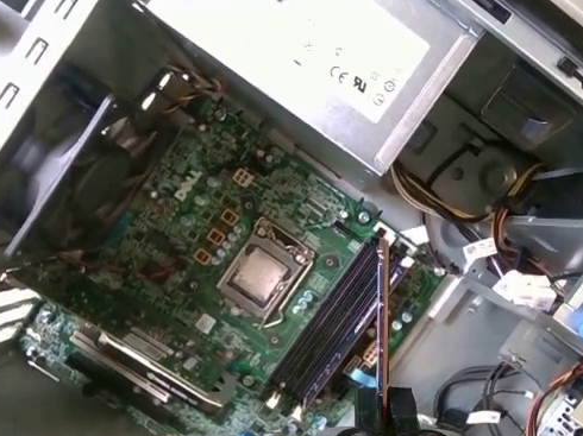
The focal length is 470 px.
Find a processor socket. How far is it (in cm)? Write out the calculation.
Location: (275, 261)
Edge pixels: (240, 306), (289, 236)
Size in the image = sqrt((289 - 240)^2 + (306 - 236)^2) = 85 px
Actual size ≈ 6.5 cm
Distance = focal length * actual size / size in the image = 470 * 6.5 / 85 = 35.9 cm
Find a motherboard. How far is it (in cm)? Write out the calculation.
Location: (217, 321)
Edge pixels: (132, 416), (307, 164)
Size in the image = sqrt((307 - 132)^2 + (416 - 164)^2) = 307 px
Actual size ≈ 24.2 cm
Distance = focal length * actual size / size in the image = 470 * 24.2 / 307 = 37.0 cm
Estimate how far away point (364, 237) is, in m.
0.362
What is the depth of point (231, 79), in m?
0.241
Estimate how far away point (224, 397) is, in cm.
31.5
